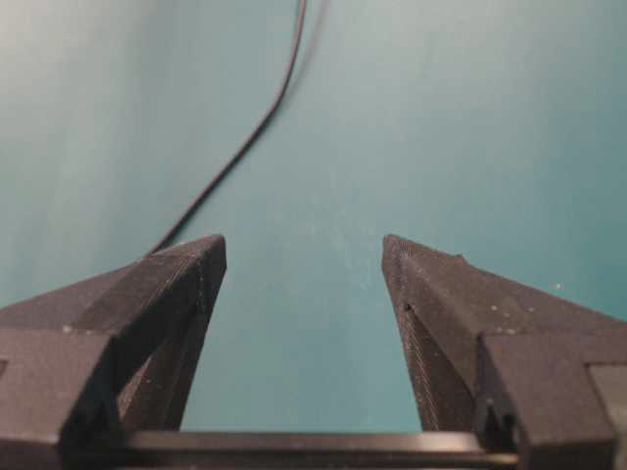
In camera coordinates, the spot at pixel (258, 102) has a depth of 37.2cm.
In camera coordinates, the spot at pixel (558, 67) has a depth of 39.2cm.
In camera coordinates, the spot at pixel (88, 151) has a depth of 34.9cm.
